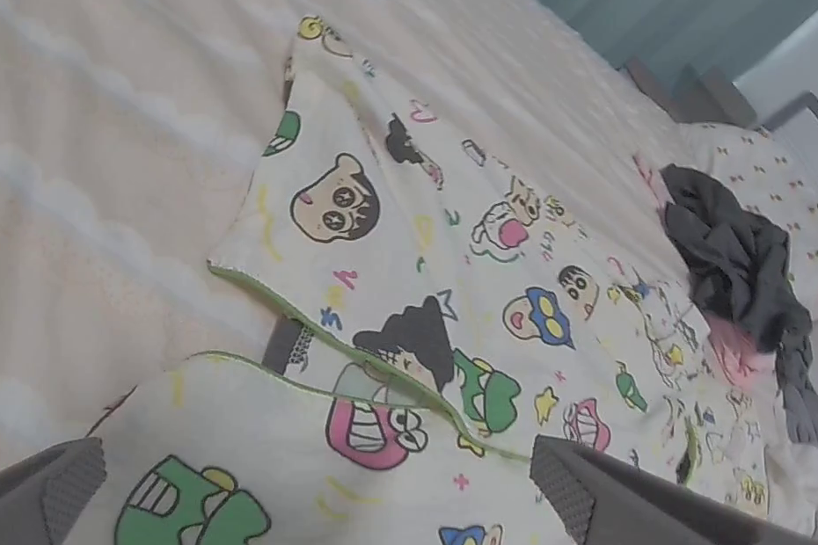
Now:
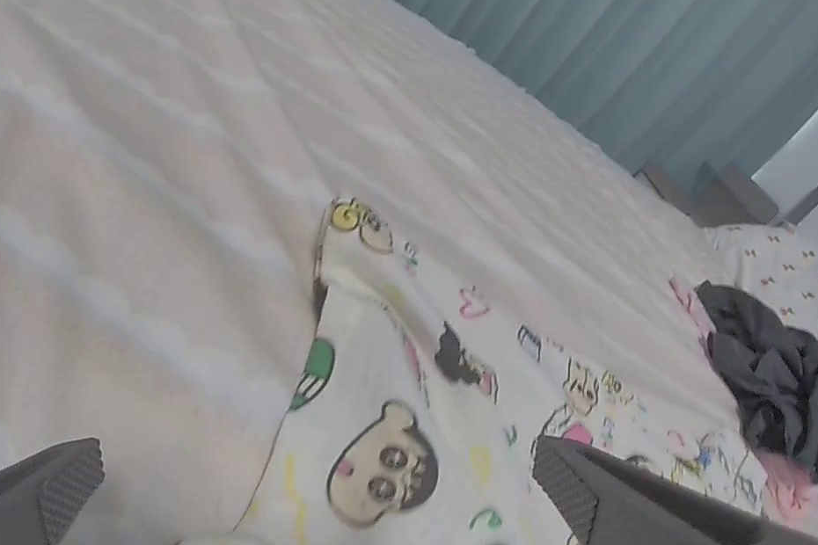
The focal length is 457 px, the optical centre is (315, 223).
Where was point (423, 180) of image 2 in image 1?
[389, 26]
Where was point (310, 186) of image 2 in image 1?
[282, 15]
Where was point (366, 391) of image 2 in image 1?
[324, 149]
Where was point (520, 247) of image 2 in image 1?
[479, 92]
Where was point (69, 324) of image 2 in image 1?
[84, 94]
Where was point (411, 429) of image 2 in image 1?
[358, 175]
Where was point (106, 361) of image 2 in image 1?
[114, 119]
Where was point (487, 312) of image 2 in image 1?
[435, 120]
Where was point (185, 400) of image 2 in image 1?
[177, 149]
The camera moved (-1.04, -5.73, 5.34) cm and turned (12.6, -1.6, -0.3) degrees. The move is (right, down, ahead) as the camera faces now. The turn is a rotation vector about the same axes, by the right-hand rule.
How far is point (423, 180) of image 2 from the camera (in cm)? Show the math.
Same point in image 1: (389, 26)
Lens distortion: too large to triangulate
Estimated depth ≈ 39.7 cm
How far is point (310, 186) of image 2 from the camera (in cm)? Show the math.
Same point in image 1: (282, 15)
Lens distortion: too large to triangulate
Estimated depth ≈ 29.9 cm
